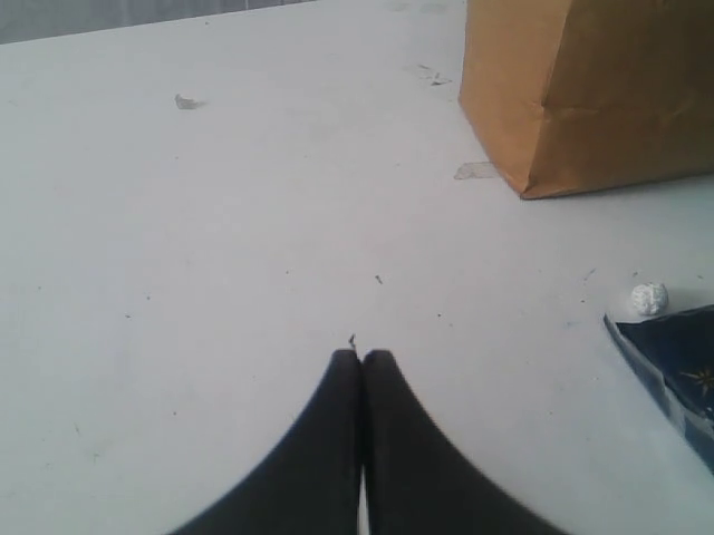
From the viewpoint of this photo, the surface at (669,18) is 28.9 centimetres away.
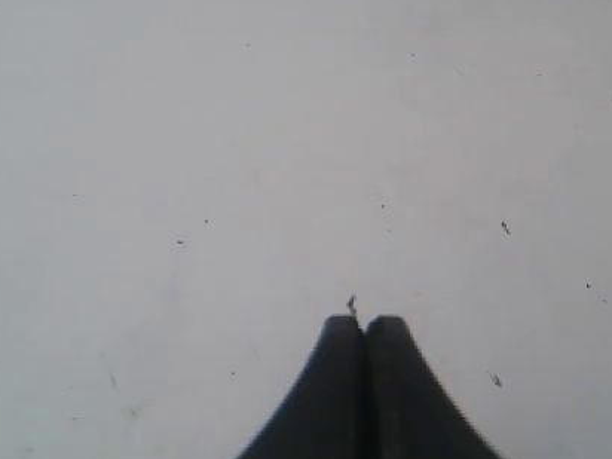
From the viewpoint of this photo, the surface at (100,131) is 38.4 centimetres away.
